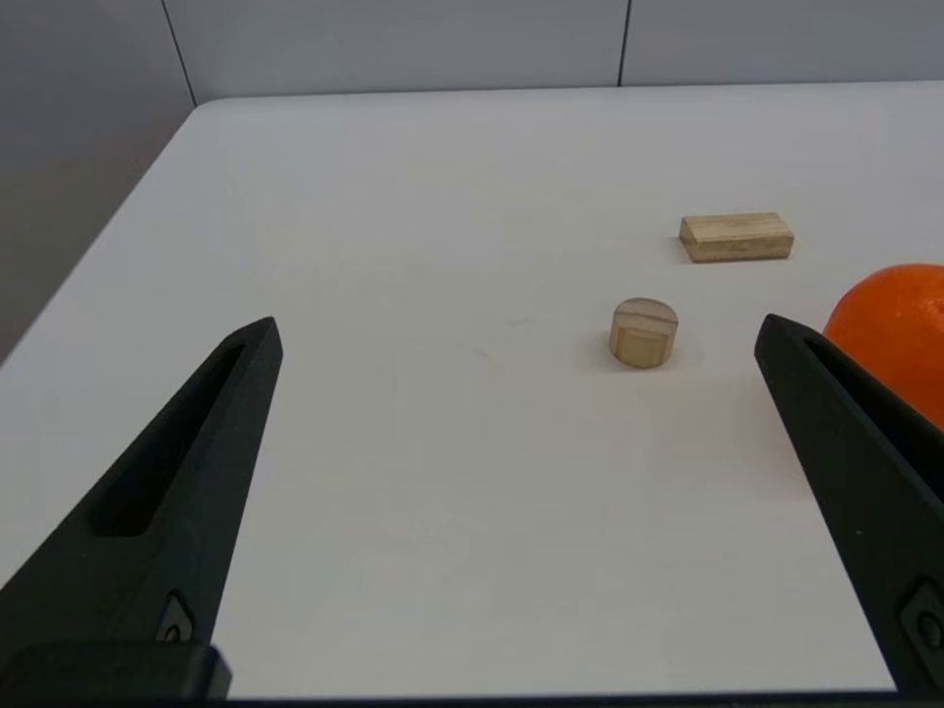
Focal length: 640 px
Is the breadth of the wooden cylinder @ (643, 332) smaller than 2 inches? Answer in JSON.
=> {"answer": true}
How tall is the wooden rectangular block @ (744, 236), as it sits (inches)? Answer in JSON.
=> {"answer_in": 0.6}
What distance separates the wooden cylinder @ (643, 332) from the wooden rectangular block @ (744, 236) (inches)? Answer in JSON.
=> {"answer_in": 4.8}
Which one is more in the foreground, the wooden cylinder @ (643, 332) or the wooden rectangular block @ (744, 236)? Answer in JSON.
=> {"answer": "wooden cylinder"}
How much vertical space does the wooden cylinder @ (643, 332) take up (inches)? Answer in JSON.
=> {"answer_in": 0.8}
